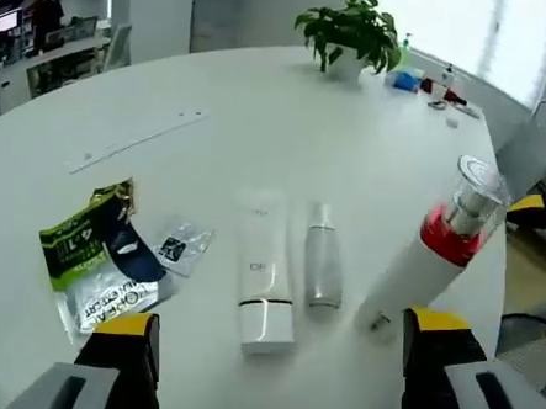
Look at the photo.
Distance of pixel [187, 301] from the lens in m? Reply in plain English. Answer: The depth is 0.211 meters.
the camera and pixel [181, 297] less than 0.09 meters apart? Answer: no
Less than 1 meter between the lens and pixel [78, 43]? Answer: no
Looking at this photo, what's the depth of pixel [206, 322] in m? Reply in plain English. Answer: 0.200 meters.
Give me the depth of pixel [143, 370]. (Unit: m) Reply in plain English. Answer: Roughly 0.067 meters.
